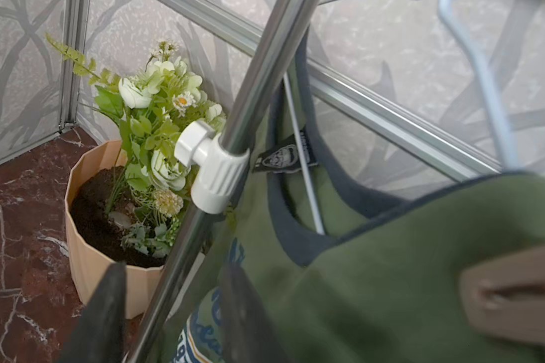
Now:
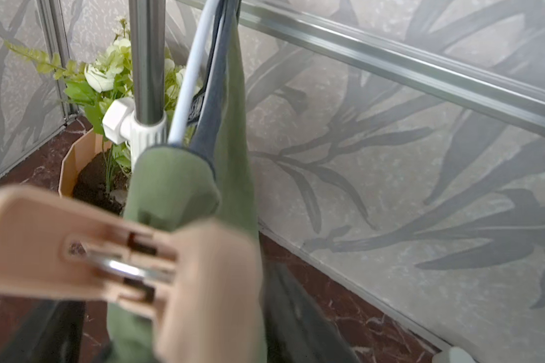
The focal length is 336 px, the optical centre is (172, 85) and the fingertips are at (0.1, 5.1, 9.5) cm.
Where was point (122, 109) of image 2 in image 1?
[201, 133]
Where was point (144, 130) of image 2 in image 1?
[229, 160]
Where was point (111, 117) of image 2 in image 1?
[189, 139]
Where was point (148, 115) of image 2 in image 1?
[234, 147]
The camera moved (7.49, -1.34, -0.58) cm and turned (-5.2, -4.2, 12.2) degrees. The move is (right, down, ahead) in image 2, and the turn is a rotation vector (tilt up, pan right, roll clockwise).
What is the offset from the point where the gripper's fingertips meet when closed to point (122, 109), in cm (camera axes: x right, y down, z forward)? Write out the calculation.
In image 1: (201, 133)
Lens distortion: small
Without the rotation = (201, 133) rotated by (5.2, 4.2, -12.2) degrees = (232, 93)
Shift in x = 232 - 122 = 110 px
Pixels from centre = 232 - 172 = 60 px
Depth = (focal length * move right - pixels from centre * move ahead) / shift = (336 * 7.49 - 60 * (-0.58)) / 110 = (2516.64 - (-34.8)) / 110 = 2551.44 / 110 = 23.2 cm
Right of the camera ≈ -3.4 cm
Down from the camera ≈ 1.5 cm
Offset = (right, down, depth) - fingertips = (-3.4, 1.5, 23.2) - (0.1, 5.1, 9.5) = (-3.5, -3.6, 13.7) cm
Between the fingers? no
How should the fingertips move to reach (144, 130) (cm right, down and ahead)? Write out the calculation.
In image 1: (229, 160)
Lens distortion: small
Without the rotation = (229, 160) rotated by (5.2, 4.2, -12.2) degrees = (265, 113)
Shift in x = 265 - 144 = 121 px
Pixels from centre = 265 - 172 = 93 px
Depth = (focal length * move right - pixels from centre * move ahead) / shift = (336 * 7.49 - 93 * (-0.58)) / 121 = (2516.64 - (-53.94)) / 121 = 2570.58 / 121 = 21.2 cm
Right of the camera ≈ -1.8 cm
Down from the camera ≈ 2.6 cm
Offset = (right, down, depth) - fingertips = (-1.8, 2.6, 21.2) - (0.1, 5.1, 9.5) = (-1.9, -2.5, 11.7) cm
Between the fingers? no
